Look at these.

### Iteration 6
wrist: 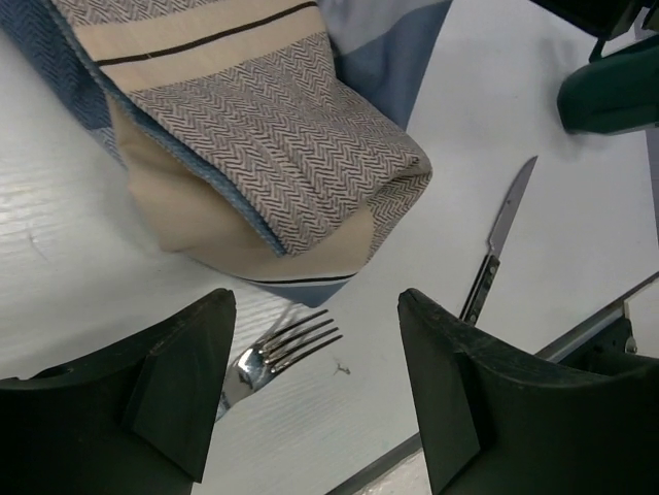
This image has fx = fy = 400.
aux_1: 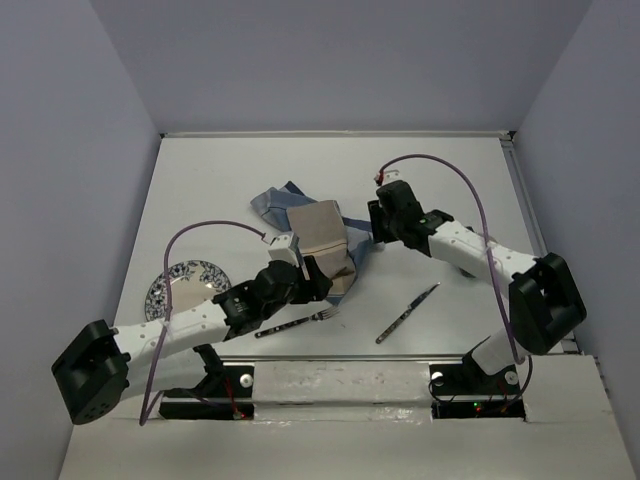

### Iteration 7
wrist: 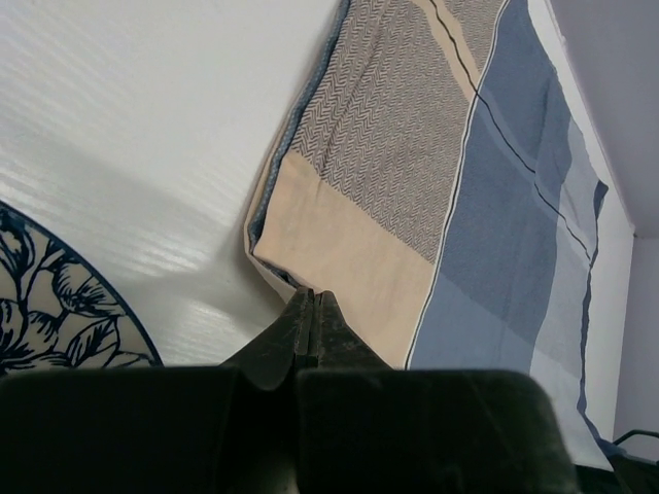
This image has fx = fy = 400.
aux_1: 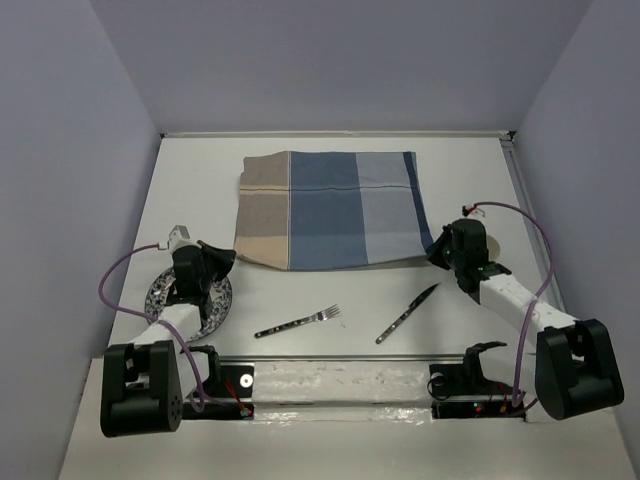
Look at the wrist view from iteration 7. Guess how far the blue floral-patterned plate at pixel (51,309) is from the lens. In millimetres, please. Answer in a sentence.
The depth of the blue floral-patterned plate at pixel (51,309) is 119 millimeters.
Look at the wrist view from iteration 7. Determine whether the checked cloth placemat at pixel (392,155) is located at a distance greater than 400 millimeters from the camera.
No
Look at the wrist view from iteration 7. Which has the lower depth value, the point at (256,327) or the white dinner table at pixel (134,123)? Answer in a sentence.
Of the point at (256,327) and the white dinner table at pixel (134,123), the lower depth value goes to the white dinner table at pixel (134,123).
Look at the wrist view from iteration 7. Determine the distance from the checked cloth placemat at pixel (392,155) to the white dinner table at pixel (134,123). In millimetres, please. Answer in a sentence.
The estimated distance from the white dinner table at pixel (134,123) to the checked cloth placemat at pixel (392,155) is 152 millimeters.
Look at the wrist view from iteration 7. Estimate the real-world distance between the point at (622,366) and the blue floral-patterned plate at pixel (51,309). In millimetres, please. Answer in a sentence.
The direct distance between the point at (622,366) and the blue floral-patterned plate at pixel (51,309) works out to 941 millimeters.
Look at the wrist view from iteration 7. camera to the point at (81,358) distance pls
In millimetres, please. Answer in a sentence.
The point at (81,358) has a depth from the camera of 125 millimeters.
